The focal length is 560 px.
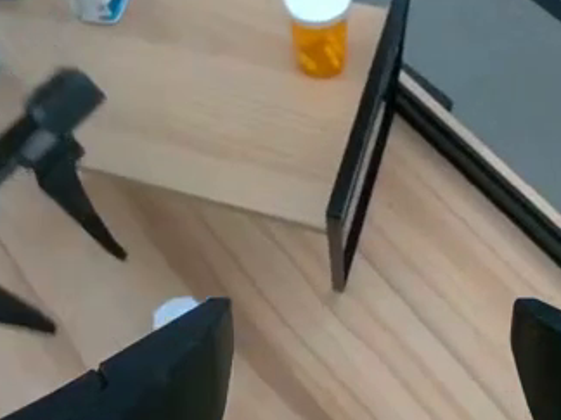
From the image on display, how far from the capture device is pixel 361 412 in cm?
46.7

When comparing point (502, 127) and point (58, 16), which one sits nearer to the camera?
point (58, 16)

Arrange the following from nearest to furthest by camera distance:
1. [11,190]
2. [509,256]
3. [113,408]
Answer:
[113,408] → [509,256] → [11,190]

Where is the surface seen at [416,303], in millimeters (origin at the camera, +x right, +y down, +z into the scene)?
(124, 85, 500)

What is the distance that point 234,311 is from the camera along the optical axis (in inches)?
20.23

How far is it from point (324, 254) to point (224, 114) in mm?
174

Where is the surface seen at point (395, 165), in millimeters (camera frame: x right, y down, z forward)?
(116, -45, 557)

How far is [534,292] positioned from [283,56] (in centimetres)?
30.5

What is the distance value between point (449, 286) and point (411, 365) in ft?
0.267

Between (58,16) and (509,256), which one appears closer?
(58,16)

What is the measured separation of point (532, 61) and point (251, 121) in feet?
4.696

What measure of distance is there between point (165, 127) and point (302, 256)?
0.596 ft

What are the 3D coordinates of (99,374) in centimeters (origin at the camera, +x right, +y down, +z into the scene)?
(-2.3, 2.1, 7.5)

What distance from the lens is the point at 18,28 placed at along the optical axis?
474 mm

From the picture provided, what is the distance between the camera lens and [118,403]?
0.066 m

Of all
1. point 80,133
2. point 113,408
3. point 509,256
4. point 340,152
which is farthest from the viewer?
point 509,256

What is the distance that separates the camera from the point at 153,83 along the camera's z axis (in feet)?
1.444

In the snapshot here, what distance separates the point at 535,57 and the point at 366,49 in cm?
137.0

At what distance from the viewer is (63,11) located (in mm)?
478

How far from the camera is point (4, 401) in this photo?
0.503 meters

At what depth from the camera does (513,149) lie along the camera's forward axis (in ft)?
4.832

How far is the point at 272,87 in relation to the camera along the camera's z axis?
42.9 cm

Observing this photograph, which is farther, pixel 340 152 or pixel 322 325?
pixel 322 325
